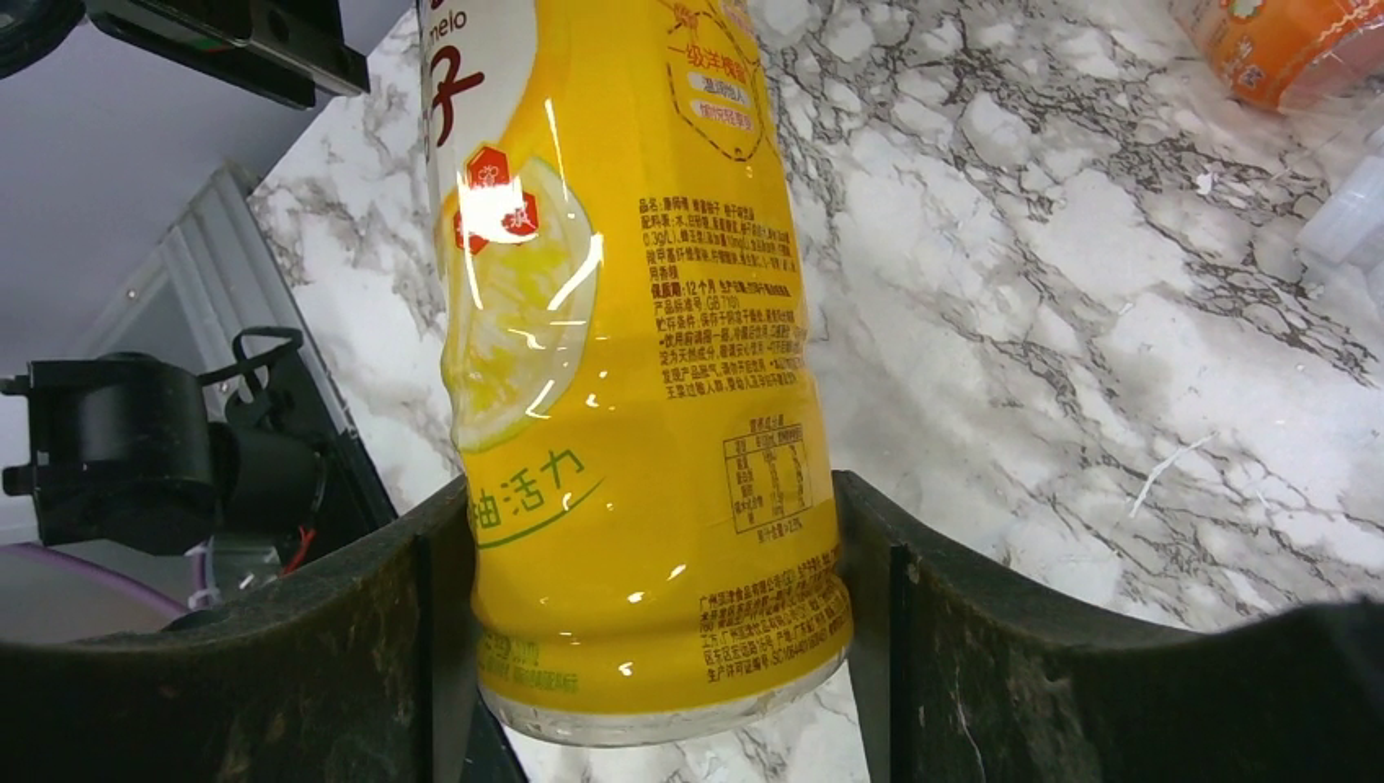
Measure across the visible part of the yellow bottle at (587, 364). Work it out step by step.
Physical size ≈ 5.7 cm
Edge pixels: (446, 382), (804, 339)
Size in the image = √((804 - 446)² + (382 - 339)²) = 361 px
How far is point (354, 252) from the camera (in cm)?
47.5
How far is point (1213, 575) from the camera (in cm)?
25.0
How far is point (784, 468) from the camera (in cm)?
10.6
